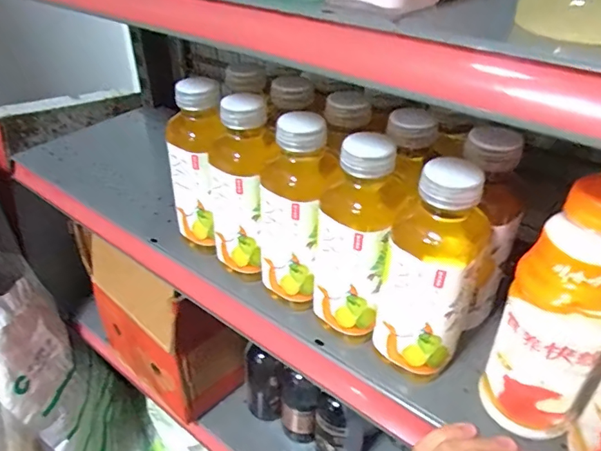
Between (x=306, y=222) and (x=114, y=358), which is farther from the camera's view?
(x=114, y=358)

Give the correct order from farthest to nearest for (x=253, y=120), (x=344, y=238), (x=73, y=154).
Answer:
(x=73, y=154) → (x=253, y=120) → (x=344, y=238)

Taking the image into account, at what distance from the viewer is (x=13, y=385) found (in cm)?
77.3

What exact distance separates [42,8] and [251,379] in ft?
1.811

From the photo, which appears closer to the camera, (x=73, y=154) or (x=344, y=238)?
(x=344, y=238)

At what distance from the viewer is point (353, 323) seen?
0.424m

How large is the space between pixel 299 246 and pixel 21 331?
577mm

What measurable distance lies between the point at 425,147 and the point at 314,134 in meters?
0.092

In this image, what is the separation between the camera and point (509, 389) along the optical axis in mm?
364

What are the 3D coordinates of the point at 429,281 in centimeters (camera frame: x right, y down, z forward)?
(9.0, 3.9, 35.1)

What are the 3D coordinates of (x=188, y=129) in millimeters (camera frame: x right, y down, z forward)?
(-111, -94, 485)

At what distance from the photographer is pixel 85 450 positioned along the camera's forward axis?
2.876 ft

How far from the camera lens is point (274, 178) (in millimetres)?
448

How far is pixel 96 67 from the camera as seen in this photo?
32.87 inches

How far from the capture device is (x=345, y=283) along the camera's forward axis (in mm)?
411

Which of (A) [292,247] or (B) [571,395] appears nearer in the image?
(B) [571,395]

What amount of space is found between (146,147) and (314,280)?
0.568 meters

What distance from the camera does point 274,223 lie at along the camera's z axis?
0.435m

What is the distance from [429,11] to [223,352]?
526 mm

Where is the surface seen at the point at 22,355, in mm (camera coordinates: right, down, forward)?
(-446, 209, 778)

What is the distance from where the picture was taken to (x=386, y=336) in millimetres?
408

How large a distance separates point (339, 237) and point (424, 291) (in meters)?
0.074

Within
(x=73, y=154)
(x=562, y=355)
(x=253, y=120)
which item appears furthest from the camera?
(x=73, y=154)
